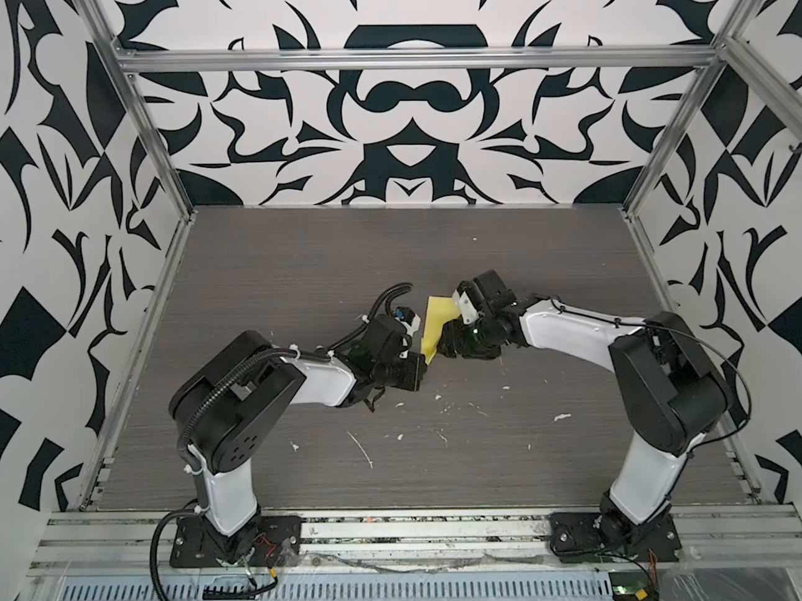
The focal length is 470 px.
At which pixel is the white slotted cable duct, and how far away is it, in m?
(290, 588), 0.717 m
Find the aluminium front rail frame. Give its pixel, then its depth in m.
(735, 540), 0.769 m
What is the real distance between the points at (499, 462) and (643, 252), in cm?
69.8
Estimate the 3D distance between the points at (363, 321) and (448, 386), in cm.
27.2
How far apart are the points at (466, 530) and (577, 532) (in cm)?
17.7
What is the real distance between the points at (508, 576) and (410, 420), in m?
0.284
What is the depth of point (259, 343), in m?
0.538
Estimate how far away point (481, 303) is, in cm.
79.9
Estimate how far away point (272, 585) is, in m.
0.707
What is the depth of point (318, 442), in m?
0.861
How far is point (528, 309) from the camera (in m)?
0.699
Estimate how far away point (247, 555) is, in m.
0.730
